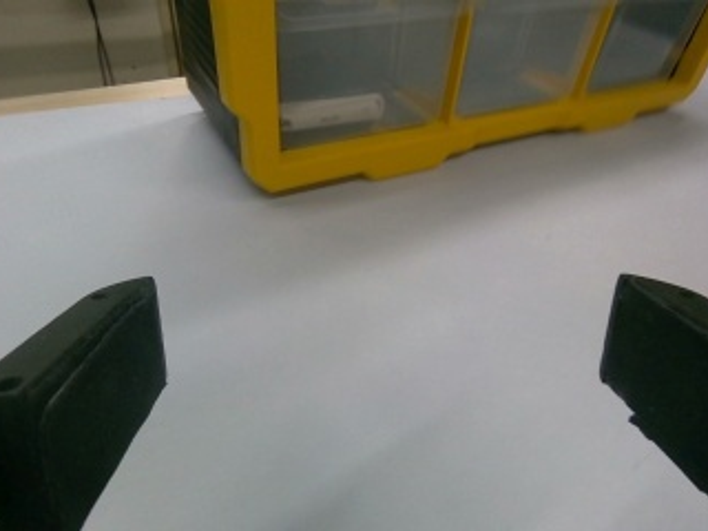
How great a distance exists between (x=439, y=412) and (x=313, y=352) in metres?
0.053

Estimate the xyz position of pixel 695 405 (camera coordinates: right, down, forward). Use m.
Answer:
(0.052, 0.021, 0.075)

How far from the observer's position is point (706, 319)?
0.253ft

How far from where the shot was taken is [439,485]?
156 millimetres

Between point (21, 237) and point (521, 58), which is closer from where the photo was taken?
point (21, 237)

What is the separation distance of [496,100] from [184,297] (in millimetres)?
241

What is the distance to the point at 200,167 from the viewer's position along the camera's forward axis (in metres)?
0.294

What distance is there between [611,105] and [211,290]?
329 mm

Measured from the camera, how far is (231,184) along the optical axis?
0.281 meters

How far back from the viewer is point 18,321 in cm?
19.0

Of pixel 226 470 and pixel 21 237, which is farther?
pixel 21 237

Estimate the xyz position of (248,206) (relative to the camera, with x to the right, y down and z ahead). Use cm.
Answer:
(-5.8, -3.2, 26.3)

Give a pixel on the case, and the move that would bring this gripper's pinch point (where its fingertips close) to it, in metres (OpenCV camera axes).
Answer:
(441, 76), offset (0.047, -0.122, 0.177)

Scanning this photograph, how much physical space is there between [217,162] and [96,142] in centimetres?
8.8

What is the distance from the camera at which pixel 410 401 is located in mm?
179

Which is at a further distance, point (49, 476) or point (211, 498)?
point (211, 498)

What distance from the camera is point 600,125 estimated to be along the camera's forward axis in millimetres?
376

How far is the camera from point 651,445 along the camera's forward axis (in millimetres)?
174
